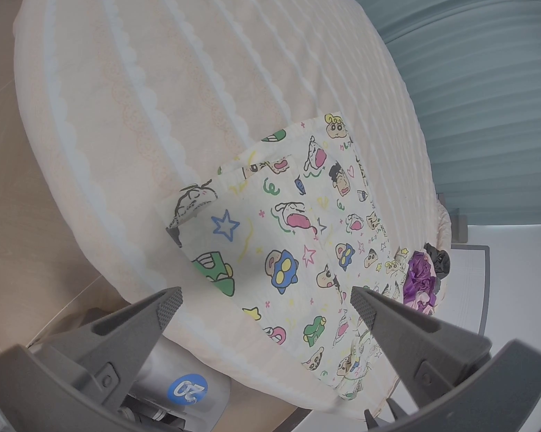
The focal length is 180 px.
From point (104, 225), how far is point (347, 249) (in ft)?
1.03

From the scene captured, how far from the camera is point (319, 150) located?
0.773 ft

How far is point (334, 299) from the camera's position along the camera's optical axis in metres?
0.25

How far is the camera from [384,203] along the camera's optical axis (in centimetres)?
39.2

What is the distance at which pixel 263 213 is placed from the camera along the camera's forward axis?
0.595 feet

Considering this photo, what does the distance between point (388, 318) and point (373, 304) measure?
0.01m

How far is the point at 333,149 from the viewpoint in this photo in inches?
10.61

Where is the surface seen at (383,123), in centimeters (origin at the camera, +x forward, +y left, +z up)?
(42.3, -32.4, 25.8)

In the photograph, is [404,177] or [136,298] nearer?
[136,298]

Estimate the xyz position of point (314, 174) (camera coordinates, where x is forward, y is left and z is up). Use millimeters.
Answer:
(237, -60, 56)

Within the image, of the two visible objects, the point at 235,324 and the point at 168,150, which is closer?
the point at 168,150

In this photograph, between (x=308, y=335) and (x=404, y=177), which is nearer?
(x=308, y=335)

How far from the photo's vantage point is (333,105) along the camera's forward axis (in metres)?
0.28

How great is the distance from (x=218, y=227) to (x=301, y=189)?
11.1cm

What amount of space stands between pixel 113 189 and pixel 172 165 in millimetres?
53

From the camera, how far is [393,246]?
1.411ft

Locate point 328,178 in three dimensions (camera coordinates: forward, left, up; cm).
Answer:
(25.4, -8.6, 5.4)

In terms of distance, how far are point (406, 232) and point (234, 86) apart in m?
0.62

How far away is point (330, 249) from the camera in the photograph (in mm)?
253

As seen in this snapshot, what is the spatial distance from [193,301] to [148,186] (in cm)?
11.1

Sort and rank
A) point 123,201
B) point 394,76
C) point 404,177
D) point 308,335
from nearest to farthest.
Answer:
point 123,201 < point 308,335 < point 404,177 < point 394,76

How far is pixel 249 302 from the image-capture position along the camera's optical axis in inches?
6.64

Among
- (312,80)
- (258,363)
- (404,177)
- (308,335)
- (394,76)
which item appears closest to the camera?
(258,363)
